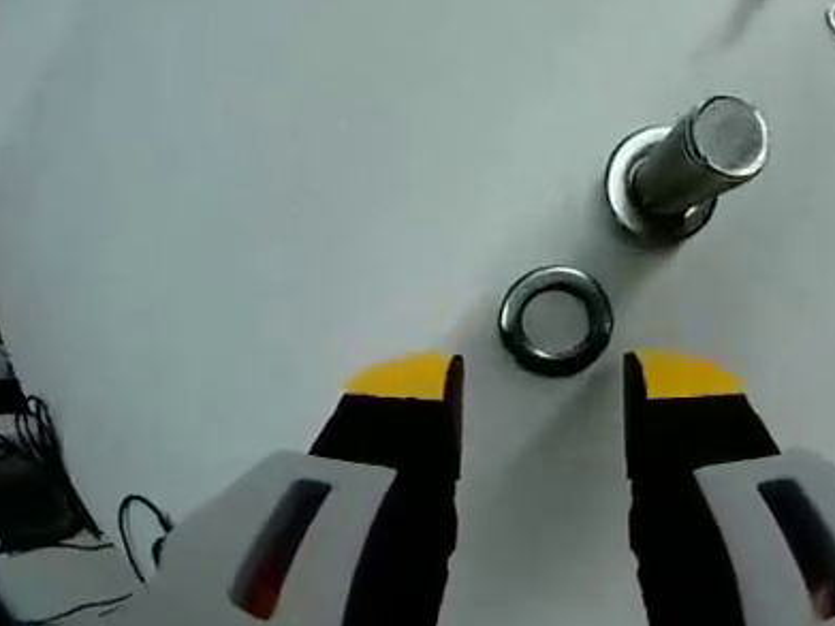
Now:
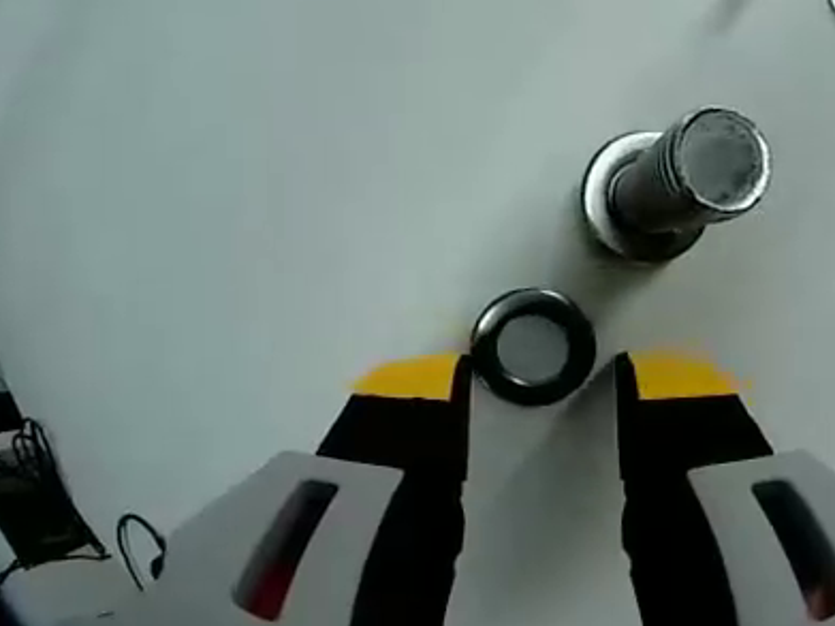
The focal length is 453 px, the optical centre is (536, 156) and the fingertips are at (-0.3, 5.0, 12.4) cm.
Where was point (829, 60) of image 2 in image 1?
[826, 74]
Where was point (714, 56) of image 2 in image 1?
[720, 67]
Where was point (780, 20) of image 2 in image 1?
[782, 36]
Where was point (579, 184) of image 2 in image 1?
[602, 175]
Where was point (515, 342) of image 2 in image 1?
[539, 317]
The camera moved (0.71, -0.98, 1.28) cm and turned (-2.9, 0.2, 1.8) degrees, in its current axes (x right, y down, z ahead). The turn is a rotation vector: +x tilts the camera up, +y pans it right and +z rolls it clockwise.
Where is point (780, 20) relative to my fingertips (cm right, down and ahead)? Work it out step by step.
Match in image 1: (782, 36)
Lens distortion: noticeable, but triangulation still works here
With the camera's turn undone = (782, 36) rotated by (2.9, -0.2, -1.8) degrees = (779, 4)
Shift in y = 4 - 20 = -16 px
Pixels from centre = 4 - 156 = -152 px
Depth = (focal length × move down - pixels from centre × move ahead) / shift = (453 × (-0.98) - (-152) × 1.28) / (-16) = (-443.94 - (-194.56)) / (-16) = -249.38 / (-16) = 15.6 cm
Right of the camera ≈ 9.7 cm
Down from the camera ≈ -5.4 cm
Offset = (right, down, depth) - fingertips = (9.7, -5.4, 15.6) - (-0.3, 5.0, 12.4) = (10.0, -10.4, 3.2) cm
Would closing now pinch that exact spot? no
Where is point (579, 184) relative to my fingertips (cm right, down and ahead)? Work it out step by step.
Match in image 1: (602, 175)
Lens distortion: small
With the camera's turn undone = (602, 175) rotated by (2.9, -0.2, -1.8) degrees = (601, 150)
Shift in y = 150 - 184 = -34 px
Pixels from centre = 150 - 156 = -6 px
Depth = (focal length × move down - pixels from centre × move ahead) / shift = (453 × (-0.98) - (-6) × 1.28) / (-34) = (-443.94 - (-7.68)) / (-34) = -436.26 / (-34) = 12.8 cm
Right of the camera = (x - centre x) × depth / focal length = (579 - 536) × 12.8 / 453 = 1.2 cm
Down from the camera = (y - centre y) × depth / focal length = (184 - 156) × 12.8 / 453 = 0.8 cm
Offset = (right, down, depth) - fingertips = (1.2, 0.8, 12.8) - (-0.3, 5.0, 12.4) = (1.5, -4.2, 0.4) cm
Would closing now pinch that exact spot? no
